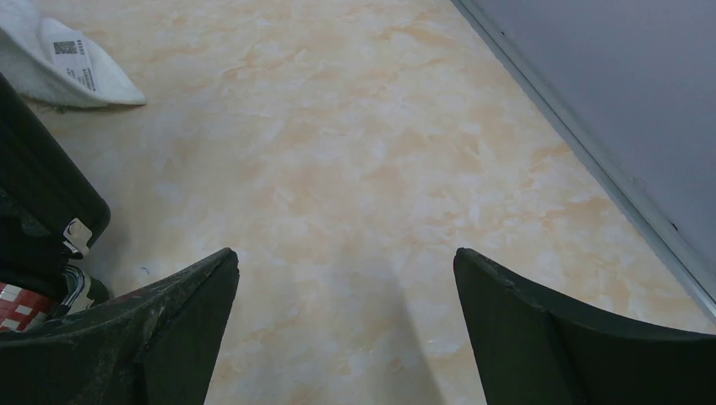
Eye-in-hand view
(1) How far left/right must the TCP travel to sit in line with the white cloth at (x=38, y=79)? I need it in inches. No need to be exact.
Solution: To be in line with the white cloth, the fingertips should slide 9 inches left.
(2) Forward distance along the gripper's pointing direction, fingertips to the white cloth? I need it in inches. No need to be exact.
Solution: Along the tool axis, the white cloth sits beyond the tool tip by 6 inches.
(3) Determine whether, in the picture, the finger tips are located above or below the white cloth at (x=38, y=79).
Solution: The finger tips appear below the white cloth at (x=38, y=79) in the picture.
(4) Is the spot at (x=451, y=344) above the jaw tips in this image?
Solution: No.
